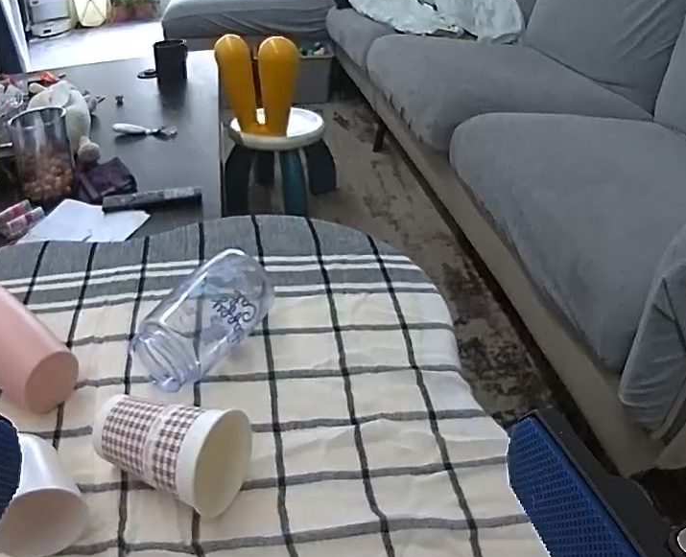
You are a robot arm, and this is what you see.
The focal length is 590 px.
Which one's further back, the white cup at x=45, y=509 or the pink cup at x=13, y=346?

I think the pink cup.

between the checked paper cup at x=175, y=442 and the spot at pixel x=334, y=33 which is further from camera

It would be the spot at pixel x=334, y=33.

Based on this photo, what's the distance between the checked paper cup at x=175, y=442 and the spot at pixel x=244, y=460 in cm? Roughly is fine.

It's about 6 cm.

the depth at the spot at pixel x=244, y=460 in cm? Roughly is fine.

It's 38 cm away.

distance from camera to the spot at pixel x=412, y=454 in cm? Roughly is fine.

About 41 cm from the camera.

